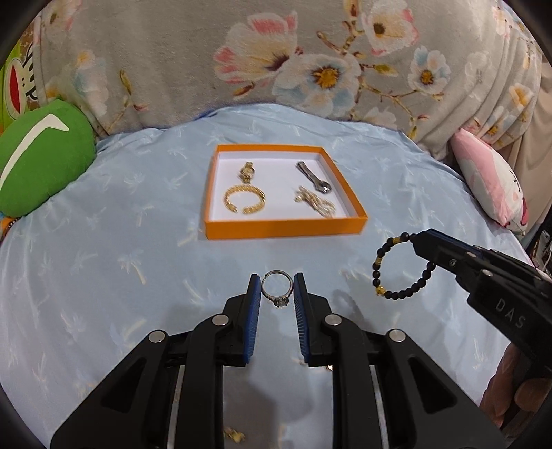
| the gold watch seen at (x=247, y=171) distance from lens (cm) | 34.0 |
| the gold watch seen at (x=247, y=171)–the small stone setting seen at (x=281, y=302) distance (cm) | 25.8 |
| the small stone setting seen at (x=281, y=302) camera range (cm) | 12.6 |
| distance from camera to the pale blue palm-print bedsheet seen at (x=103, y=276) (cm) | 18.2 |
| straight-line distance the silver watch seen at (x=313, y=177) to the pale blue palm-print bedsheet seen at (x=103, y=276) (cm) | 35.1 |
| nearer item, the white floor seen at (x=282, y=203) vs the silver watch seen at (x=313, y=177) | white floor |
| point (x=310, y=71) minus point (x=305, y=303) depth (cm) | 30.2 |
| distance point (x=305, y=303) to the white floor seen at (x=282, y=203) (cm) | 22.8 |
